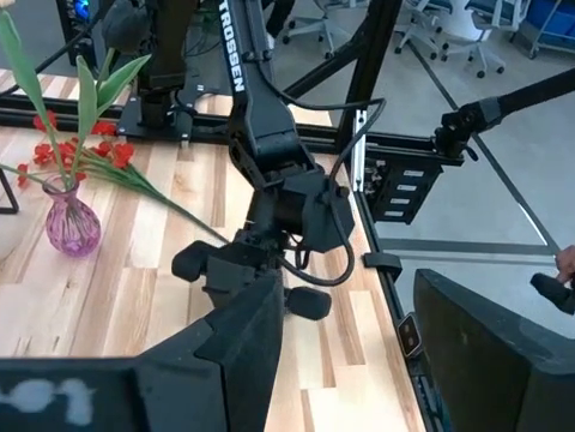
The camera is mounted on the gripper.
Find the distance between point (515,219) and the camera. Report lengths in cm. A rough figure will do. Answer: The camera is 216 centimetres from point (515,219).
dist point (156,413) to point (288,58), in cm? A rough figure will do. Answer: Just about 316 centimetres.
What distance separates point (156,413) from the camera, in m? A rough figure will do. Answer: 0.04 metres or so.
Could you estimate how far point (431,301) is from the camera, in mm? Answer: Depth: 90 millimetres.
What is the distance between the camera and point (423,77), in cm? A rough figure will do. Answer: Around 326 centimetres.
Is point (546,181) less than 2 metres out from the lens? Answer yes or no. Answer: No
